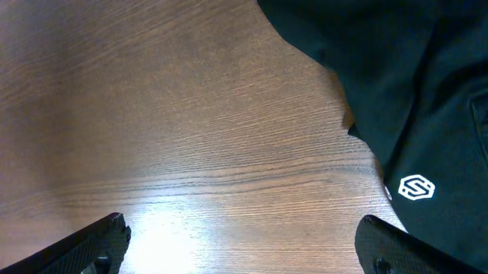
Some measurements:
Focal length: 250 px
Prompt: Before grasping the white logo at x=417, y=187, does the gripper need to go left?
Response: nope

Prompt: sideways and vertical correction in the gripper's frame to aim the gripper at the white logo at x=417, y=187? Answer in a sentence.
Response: The sideways and vertical offset from the gripper's axis to the white logo at x=417, y=187 is 132 millimeters to the right and 41 millimeters down.

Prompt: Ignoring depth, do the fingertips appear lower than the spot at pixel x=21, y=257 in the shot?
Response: Nope.

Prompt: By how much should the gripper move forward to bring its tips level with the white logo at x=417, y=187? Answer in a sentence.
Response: Along the tool axis, the white logo at x=417, y=187 sits beyond the tool tip by 82 millimeters.

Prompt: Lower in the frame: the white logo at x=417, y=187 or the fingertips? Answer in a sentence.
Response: The fingertips are lower in the frame.

